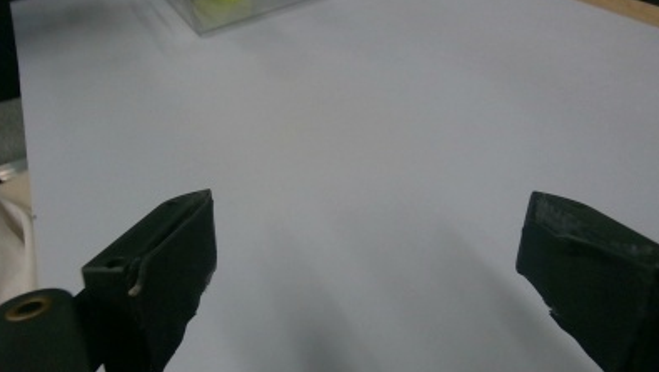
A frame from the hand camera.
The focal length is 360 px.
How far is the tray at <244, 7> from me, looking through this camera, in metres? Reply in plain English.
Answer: Its depth is about 0.400 meters.
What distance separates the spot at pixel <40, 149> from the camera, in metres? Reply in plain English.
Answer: Around 0.268 meters.
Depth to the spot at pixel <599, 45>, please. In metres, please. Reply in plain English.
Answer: Looks like 0.308 meters.
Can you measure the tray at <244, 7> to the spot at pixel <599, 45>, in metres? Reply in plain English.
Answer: 0.346 meters
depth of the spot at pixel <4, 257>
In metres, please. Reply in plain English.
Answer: It's roughly 0.236 meters from the lens.
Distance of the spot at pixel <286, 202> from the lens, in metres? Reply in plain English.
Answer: It's about 0.215 meters away.
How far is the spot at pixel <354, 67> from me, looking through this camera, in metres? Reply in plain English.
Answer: I'd say 0.307 meters.
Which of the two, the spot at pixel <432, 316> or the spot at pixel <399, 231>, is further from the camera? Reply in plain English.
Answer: That would be the spot at pixel <399, 231>.
